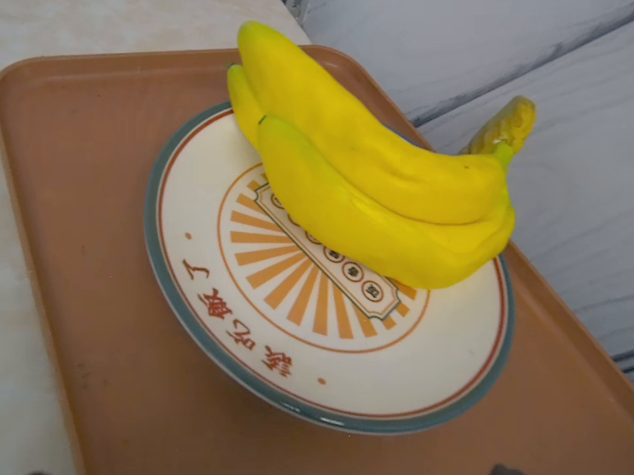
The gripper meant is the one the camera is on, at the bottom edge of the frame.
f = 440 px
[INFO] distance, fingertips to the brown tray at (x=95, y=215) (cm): 16.4
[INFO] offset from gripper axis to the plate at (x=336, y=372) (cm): right 2.5 and down 5.6
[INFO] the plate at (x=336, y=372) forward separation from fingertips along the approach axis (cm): 8.2
